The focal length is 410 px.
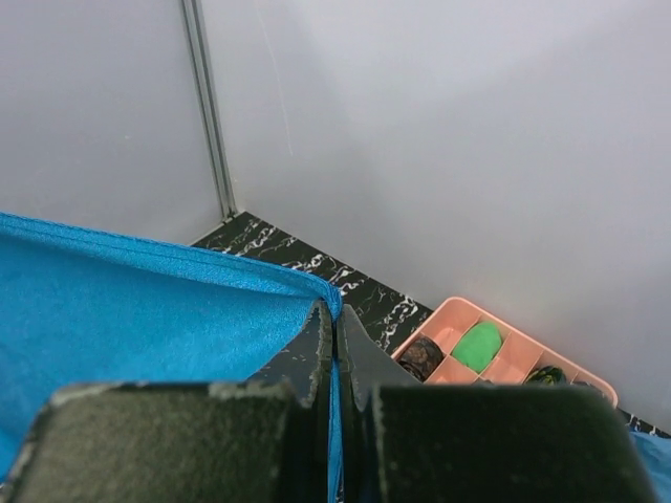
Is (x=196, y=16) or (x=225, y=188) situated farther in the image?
(x=225, y=188)

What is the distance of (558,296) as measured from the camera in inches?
25.66

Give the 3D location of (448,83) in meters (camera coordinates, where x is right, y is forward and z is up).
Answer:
(0.152, 0.570, 0.241)

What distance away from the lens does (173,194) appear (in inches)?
37.62

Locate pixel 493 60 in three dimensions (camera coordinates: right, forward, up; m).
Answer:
(0.195, 0.517, 0.249)

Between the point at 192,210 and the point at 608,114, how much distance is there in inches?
34.57

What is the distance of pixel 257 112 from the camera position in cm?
84.8

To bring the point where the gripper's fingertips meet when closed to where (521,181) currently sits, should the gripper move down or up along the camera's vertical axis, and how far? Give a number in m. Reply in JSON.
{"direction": "up", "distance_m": 0.125}

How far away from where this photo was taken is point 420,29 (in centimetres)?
55.3

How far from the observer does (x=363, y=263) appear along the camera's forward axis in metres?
0.920

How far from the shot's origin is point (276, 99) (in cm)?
79.2

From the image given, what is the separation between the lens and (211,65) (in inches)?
33.51

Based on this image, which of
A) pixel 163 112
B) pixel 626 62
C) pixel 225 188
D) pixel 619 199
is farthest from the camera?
pixel 225 188

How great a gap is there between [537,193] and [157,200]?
777mm

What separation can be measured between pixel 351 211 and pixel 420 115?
10.69 inches

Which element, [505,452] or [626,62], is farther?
[626,62]

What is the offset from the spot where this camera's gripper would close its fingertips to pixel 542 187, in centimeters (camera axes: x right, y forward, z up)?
(28.4, 41.9, 11.5)

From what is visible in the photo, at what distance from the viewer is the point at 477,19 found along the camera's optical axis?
50.4 cm

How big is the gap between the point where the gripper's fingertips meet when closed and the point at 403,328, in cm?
69.5

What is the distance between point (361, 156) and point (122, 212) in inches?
20.68

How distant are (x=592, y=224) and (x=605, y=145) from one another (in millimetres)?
113

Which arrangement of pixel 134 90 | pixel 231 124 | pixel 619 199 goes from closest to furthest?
1. pixel 619 199
2. pixel 134 90
3. pixel 231 124

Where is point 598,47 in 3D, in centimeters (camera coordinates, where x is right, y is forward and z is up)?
(28.4, 44.6, 22.9)

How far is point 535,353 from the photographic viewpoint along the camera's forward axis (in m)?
0.705

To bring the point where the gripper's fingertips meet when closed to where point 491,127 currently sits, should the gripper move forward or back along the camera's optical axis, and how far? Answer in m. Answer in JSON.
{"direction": "forward", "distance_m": 0.417}

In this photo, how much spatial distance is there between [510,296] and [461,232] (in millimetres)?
142

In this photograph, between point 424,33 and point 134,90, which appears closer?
point 424,33
